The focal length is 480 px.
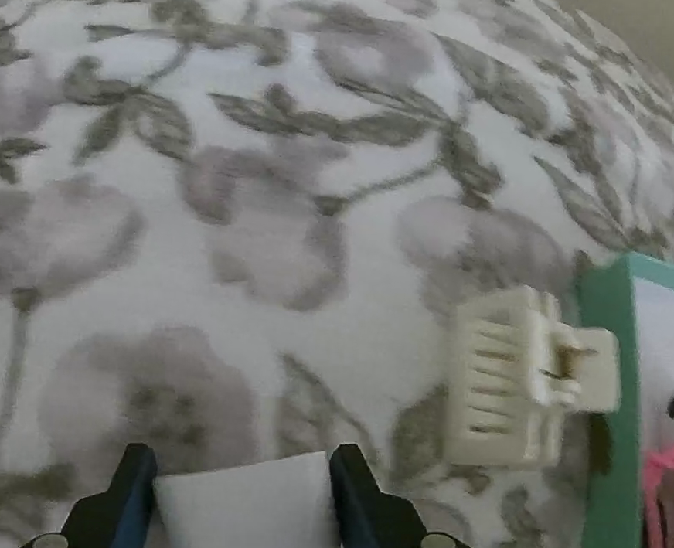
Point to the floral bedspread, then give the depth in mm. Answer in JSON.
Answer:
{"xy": [102, 238], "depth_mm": 136}

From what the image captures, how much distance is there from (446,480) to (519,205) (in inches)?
4.54

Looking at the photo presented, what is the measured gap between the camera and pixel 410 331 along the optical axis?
6.05 inches

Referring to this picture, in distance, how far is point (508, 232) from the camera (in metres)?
0.18

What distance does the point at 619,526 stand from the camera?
126 mm

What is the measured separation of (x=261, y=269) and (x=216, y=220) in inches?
0.87

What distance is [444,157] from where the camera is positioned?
189 mm

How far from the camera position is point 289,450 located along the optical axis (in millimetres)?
128

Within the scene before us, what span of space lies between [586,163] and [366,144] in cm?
12.8

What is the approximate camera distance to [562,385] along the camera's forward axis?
4.47 inches

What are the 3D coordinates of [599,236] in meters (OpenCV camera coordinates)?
(0.126, -0.021, 0.202)

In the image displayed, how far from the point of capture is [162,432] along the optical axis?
11.9 centimetres

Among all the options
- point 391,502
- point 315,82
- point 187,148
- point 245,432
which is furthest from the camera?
point 315,82

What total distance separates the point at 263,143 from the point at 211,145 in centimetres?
1.9

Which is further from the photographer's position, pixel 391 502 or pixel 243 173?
pixel 243 173

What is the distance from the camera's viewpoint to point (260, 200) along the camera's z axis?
0.16 m

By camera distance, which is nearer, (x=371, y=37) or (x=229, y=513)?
(x=229, y=513)

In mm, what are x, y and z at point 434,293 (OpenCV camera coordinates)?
(34, 6, 162)
